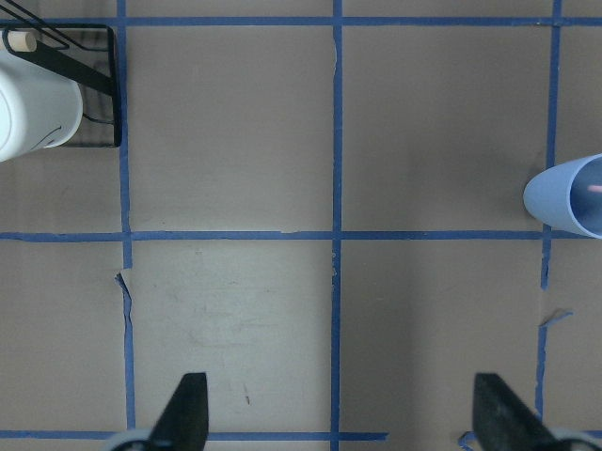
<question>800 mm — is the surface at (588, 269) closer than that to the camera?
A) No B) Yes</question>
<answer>B</answer>
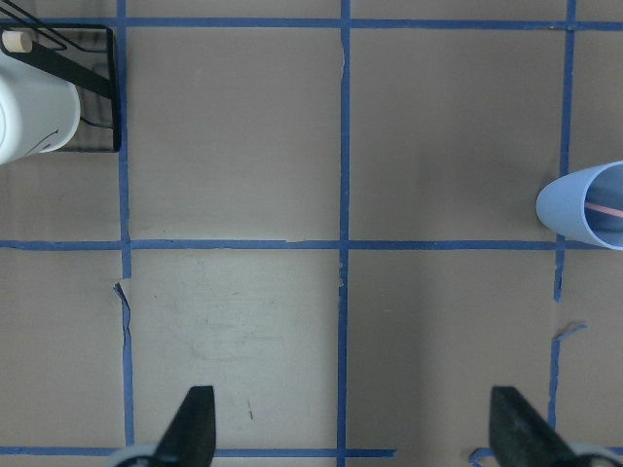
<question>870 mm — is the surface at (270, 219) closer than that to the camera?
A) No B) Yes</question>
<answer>B</answer>
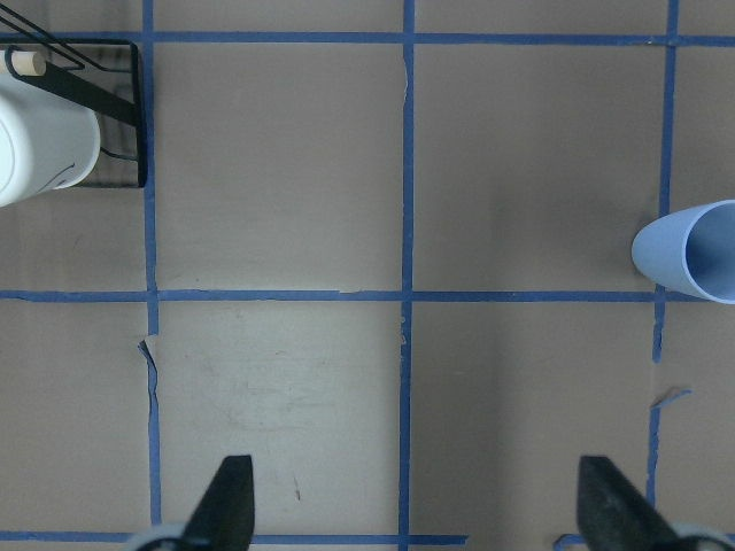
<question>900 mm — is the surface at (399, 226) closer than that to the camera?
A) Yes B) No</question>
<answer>A</answer>
